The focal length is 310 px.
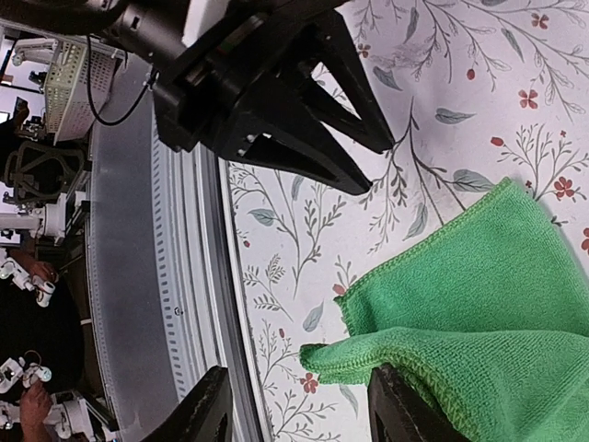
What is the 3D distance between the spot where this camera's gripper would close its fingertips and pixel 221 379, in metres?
0.026

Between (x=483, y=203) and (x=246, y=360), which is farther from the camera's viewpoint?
(x=246, y=360)

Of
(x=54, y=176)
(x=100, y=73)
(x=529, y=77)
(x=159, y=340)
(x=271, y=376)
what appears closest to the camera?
(x=529, y=77)

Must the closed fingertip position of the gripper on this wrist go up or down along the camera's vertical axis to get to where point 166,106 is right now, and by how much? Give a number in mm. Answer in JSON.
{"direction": "up", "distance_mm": 95}

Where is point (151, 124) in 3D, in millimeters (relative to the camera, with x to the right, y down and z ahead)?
(-232, -150, 452)

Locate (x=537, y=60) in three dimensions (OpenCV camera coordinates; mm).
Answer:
(153, -100, 140)

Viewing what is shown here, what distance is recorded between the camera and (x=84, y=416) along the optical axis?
0.675 m

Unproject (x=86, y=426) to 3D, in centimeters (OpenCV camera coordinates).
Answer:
(-64.6, 64.2, 66.9)

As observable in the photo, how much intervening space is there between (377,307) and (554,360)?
0.115 m

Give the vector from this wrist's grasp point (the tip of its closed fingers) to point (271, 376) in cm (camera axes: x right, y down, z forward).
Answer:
(-2.3, 9.0, 16.6)

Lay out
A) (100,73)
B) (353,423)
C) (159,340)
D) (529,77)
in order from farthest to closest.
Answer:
(100,73) → (159,340) → (353,423) → (529,77)

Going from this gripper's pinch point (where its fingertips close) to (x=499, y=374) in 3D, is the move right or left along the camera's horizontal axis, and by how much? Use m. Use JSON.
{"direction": "right", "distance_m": 0.077}

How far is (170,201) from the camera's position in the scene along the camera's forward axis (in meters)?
0.383

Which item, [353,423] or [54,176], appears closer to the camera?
[353,423]

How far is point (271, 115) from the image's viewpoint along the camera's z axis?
117 millimetres

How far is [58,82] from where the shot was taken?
21.30 inches

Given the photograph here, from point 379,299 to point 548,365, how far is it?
0.112 metres

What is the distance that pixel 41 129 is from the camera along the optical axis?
2.371 metres

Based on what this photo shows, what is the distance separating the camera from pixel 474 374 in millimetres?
92

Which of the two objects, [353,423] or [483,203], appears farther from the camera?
[353,423]

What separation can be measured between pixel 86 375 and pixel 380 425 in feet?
3.476

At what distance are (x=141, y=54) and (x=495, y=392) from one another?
21.5cm

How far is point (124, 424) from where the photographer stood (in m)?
0.515

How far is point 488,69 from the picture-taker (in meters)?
0.162

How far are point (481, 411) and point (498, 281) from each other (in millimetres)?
91

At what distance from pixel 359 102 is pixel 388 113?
0.233 feet

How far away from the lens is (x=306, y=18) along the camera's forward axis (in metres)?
0.123
